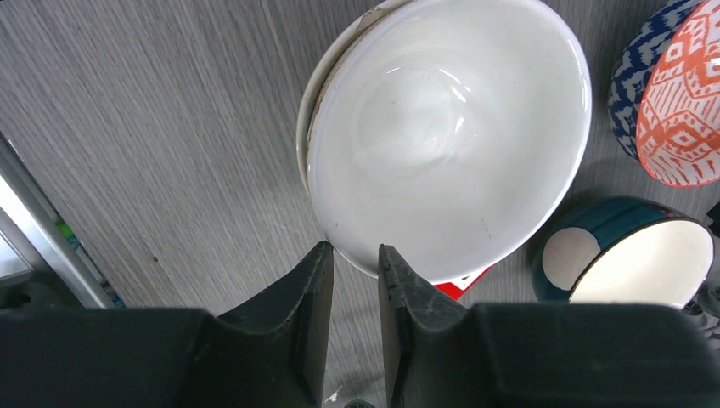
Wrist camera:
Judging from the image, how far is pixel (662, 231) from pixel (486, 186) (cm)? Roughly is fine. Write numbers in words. Thirteen centimetres.
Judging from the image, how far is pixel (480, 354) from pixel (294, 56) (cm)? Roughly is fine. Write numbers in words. Eighteen centimetres.
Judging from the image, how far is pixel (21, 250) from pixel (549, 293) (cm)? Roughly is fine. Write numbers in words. Thirty-two centimetres.
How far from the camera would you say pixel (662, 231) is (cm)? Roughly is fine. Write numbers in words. Twenty-two centimetres.
